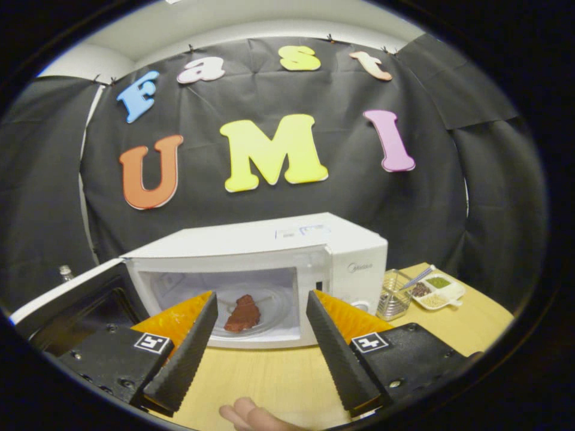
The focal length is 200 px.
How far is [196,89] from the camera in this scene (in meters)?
0.592

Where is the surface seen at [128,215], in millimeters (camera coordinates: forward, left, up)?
(580, 628, 3)

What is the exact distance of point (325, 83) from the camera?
659 millimetres

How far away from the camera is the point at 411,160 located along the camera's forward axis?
671mm

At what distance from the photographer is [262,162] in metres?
0.656

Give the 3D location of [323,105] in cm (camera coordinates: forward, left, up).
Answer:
(66.5, -16.9, 50.9)

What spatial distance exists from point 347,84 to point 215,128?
0.635 metres

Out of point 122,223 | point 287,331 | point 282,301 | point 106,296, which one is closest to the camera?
point 106,296

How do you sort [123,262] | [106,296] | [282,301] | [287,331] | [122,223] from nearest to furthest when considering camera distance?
[106,296]
[123,262]
[287,331]
[282,301]
[122,223]

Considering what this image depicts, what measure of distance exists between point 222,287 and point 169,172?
0.498m

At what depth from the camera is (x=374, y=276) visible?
247 millimetres

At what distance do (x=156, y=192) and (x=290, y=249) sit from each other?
60.3 centimetres

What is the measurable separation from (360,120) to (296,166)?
1.218 ft

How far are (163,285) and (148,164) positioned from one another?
544mm

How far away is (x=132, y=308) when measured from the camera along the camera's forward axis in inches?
8.11

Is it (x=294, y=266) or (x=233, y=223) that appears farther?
(x=233, y=223)

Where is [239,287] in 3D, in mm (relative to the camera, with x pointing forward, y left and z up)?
(509, 131, -235)

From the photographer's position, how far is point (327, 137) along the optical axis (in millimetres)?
673

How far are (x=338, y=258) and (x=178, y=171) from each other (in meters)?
0.633

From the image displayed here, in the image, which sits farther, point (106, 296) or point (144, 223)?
point (144, 223)

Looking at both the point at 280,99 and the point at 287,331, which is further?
the point at 280,99

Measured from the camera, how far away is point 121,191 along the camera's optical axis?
0.569 m

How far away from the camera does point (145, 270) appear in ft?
0.846
